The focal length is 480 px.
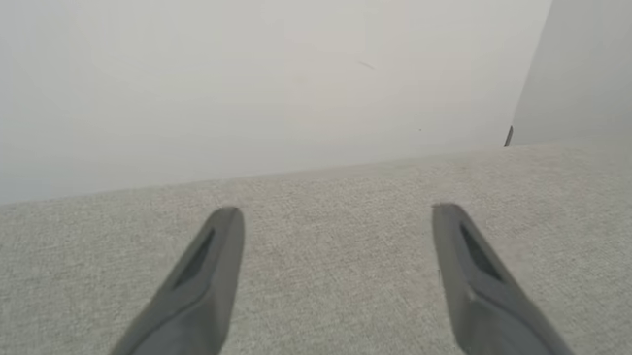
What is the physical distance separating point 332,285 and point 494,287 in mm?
159

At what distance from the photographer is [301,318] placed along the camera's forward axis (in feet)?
0.701

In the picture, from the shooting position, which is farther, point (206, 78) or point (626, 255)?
point (206, 78)

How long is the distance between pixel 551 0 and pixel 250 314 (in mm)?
542

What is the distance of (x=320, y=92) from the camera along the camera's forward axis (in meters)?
0.507

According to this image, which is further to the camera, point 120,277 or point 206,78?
point 206,78

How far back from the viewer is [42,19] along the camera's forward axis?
37.6 centimetres

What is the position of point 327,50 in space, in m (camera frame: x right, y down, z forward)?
(0.011, -0.134, 0.481)

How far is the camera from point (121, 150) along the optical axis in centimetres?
46.2

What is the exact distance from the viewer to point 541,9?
0.551 metres

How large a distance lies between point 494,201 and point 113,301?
0.743 ft

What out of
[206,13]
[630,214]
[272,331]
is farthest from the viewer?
[206,13]

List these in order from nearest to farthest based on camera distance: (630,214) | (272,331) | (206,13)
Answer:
(272,331)
(630,214)
(206,13)

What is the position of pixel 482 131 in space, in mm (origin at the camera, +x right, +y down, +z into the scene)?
(227, -65, 632)

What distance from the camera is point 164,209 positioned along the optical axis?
286 mm

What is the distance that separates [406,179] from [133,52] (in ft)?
0.878

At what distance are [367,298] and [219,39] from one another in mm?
304

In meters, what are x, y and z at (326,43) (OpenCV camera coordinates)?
(0.010, -0.141, 0.476)

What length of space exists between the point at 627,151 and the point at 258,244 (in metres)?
0.327

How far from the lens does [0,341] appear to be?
0.659 ft

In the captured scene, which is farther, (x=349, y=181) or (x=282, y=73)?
(x=282, y=73)

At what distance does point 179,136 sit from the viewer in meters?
0.476

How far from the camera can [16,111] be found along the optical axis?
40.9 centimetres
